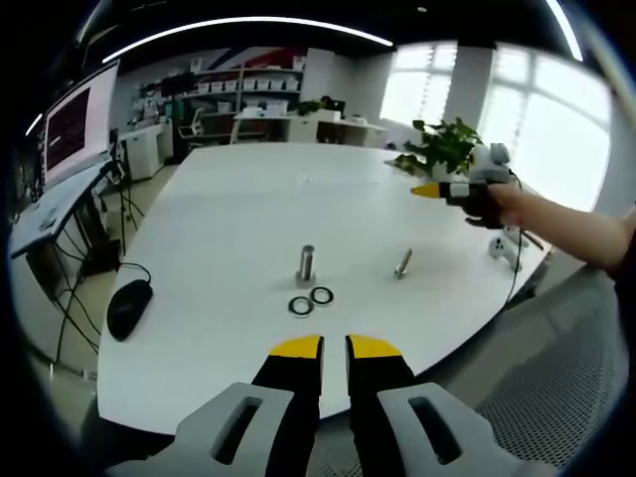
[INFO] d(the spot at (415, 207), the upright silver threaded stud at pixel (305, 264)): 0.47 meters
[INFO] direct distance the spot at (330, 262)–the spot at (423, 261): 0.20 meters
[INFO] foreground pick, the big white oval table at pixel (228, 229) vs the spot at (374, 166): the big white oval table at pixel (228, 229)
[INFO] closer to camera (the spot at (339, 422) vs the spot at (416, 111)): the spot at (339, 422)
